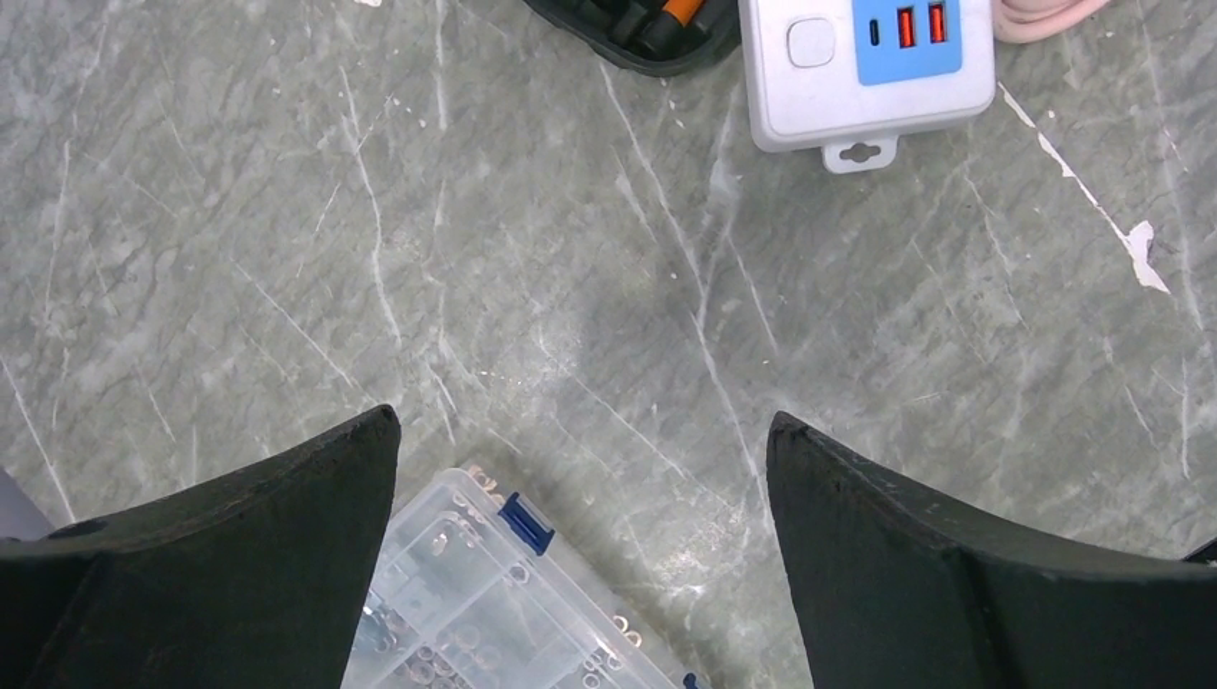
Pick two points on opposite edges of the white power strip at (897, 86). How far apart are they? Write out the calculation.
Actual size ≈ 8.1 cm
Opposite edges: (748, 86), (993, 86)
Apparent size = 993 - 748 = 245 px
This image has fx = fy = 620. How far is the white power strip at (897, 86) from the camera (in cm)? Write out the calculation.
Distance from the camera = focal length * actual size / apparent size = 620 * 8.1 / 245 = 20.5 cm
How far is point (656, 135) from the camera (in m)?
0.277
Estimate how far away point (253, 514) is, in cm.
8.7
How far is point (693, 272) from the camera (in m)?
0.283
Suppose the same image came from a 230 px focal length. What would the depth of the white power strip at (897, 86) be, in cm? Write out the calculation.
Distance from the camera = focal length * actual size / apparent size = 230 * 8.1 / 245 = 7.6 cm
